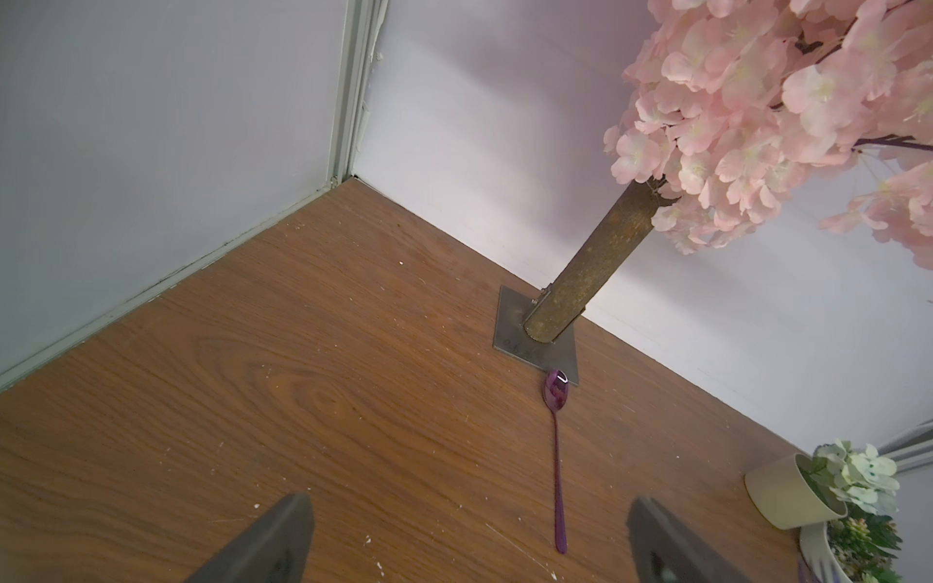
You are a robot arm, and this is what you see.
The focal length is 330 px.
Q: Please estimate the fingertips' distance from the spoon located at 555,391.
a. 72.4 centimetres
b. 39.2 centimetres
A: b. 39.2 centimetres
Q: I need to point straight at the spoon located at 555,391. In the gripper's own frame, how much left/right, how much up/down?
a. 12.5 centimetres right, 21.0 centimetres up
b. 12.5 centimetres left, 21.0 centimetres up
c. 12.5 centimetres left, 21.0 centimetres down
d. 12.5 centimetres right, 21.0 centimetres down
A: d. 12.5 centimetres right, 21.0 centimetres down
